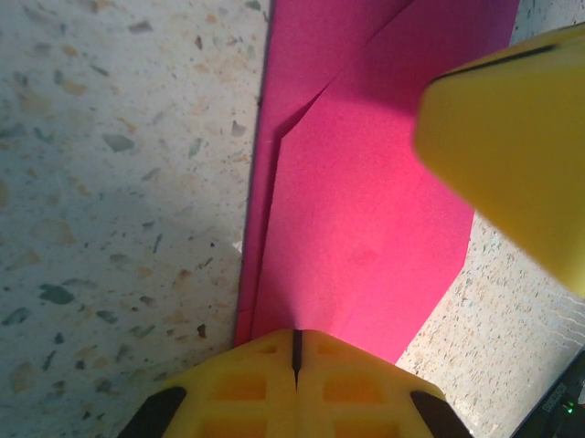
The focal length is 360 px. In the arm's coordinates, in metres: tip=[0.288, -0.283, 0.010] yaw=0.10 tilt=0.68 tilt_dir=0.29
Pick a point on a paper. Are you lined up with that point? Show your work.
Paper: at (366, 210)
Going straight down, the gripper lands at: (291, 343)
Gap right in the image ≈ 0.024 m
Gap up in the image ≈ 0.033 m
Image right, in the arm's axes = (cos(yaw), sin(yaw)) = (cos(0.10), sin(0.10)) = (0.995, 0.100)
Image up, in the arm's axes = (-sin(yaw), cos(yaw)) = (-0.100, 0.995)
Move = gap right · image right + gap up · image up = 0.024 · (0.995, 0.100) + 0.033 · (-0.100, 0.995) = (0.021, 0.035) m
Goal = tip + move = (0.288, -0.283) + (0.021, 0.035) = (0.309, -0.248) m
Distance to move = √(0.021² + 0.035²) = 0.041 m
Lined up (within 0.02 m)? 0.041 ≥ 0.02, so no
